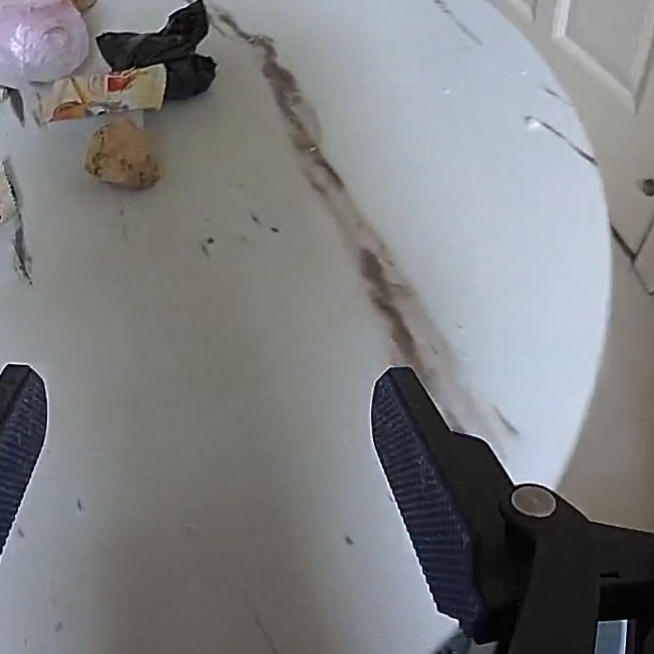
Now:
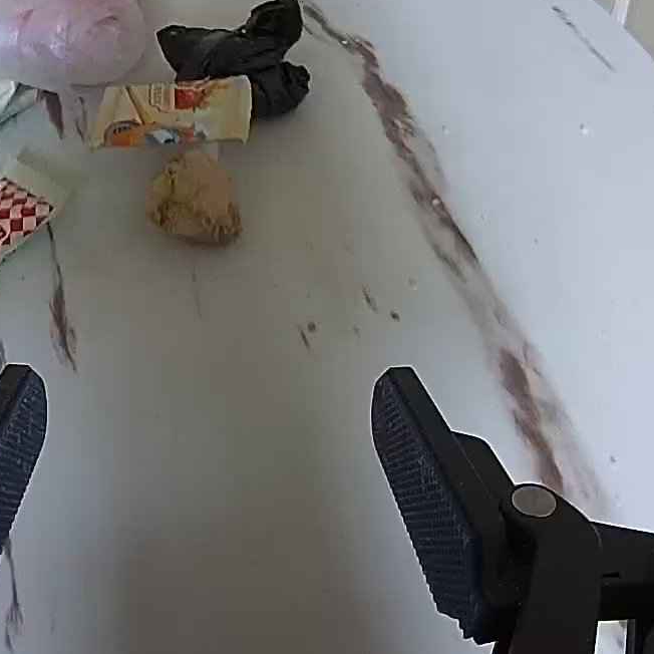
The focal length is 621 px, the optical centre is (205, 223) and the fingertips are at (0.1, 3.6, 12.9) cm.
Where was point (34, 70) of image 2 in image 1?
[0, 70]
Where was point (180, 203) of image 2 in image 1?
[108, 155]
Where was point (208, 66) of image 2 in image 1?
[133, 59]
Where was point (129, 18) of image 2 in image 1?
[75, 29]
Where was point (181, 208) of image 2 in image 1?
[109, 159]
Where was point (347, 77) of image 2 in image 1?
[249, 65]
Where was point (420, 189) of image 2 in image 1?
[302, 141]
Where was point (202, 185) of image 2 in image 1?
[124, 141]
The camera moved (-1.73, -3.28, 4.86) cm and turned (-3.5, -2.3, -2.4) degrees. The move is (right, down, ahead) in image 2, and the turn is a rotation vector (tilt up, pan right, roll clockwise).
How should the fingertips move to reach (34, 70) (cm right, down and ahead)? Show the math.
Match in image 1: (0, 70)
Lens distortion: too large to triangulate
Depth by eye ≈ 20.4 cm
Right of the camera ≈ -5.9 cm
Down from the camera ≈ -5.3 cm
Offset = (right, down, depth) − fingertips = (-5.9, -5.3, 20.4) − (0.1, 3.6, 12.9) = (-6.0, -8.9, 7.5) cm
Is that point where the fingertips would close? no
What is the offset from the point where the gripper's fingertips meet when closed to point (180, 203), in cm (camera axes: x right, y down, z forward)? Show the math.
Match in image 1: (108, 155)
Lens distortion: small
Without the rotation = (108, 155) rotated by (3.5, 2.3, 2.4) degrees = (136, 113)
Shift in y = 113 − 203 = -90 px
Pixels from centre = 113 − 223 = -110 px
Depth = (focal length × move down − pixels from centre × move ahead) / shift = (621 × (-3.28) − (-110) × 4.86) / (-90) = (-2036.88 − (-534.6)) / (-90) = -1502.28 / (-90) = 16.7 cm
Right of the camera = (x − centre x) × depth / focal length = (180 − 205) × 16.7 / 621 = -0.7 cm
Down from the camera = (y − centre y) × depth / focal length = (203 − 223) × 16.7 / 621 = -0.5 cm
Offset = (right, down, depth) − fingertips = (-0.7, -0.5, 16.7) − (0.1, 3.6, 12.9) = (-0.8, -4.1, 3.8) cm
Is that point where the fingertips would close? no
